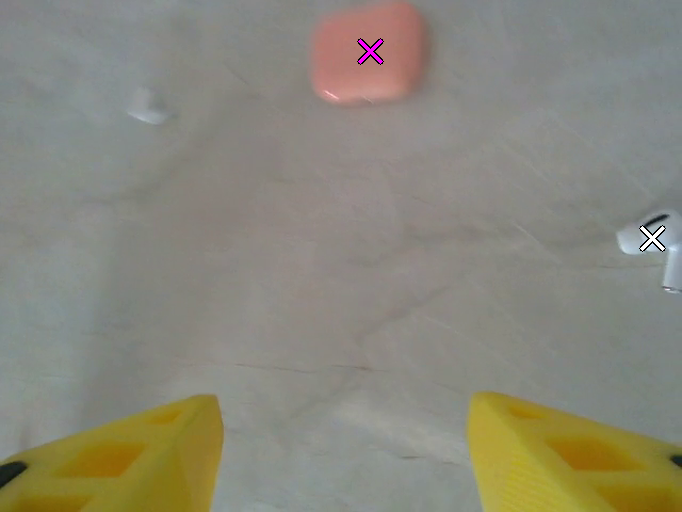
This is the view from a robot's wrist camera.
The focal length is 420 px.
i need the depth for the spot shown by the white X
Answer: 16.2 cm.
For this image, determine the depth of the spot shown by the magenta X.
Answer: 20.4 cm.
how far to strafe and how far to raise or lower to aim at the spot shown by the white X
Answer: Right by 12.2 cm / up by 0.8 cm.
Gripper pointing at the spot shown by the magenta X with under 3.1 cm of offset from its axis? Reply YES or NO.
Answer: NO.
